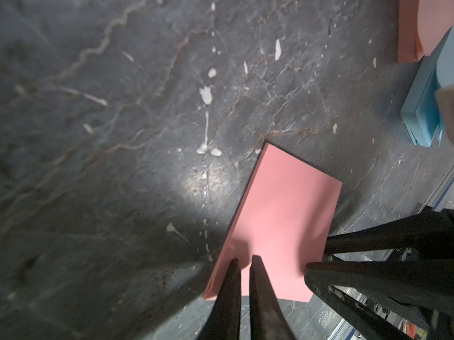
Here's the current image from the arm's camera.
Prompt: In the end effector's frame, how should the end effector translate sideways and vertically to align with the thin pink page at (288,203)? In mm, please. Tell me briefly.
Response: It's 24 millimetres right and 23 millimetres up.

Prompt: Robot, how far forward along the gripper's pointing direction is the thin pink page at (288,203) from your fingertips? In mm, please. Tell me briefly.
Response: Around 21 millimetres forward.

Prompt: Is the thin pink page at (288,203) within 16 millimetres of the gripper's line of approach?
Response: No.

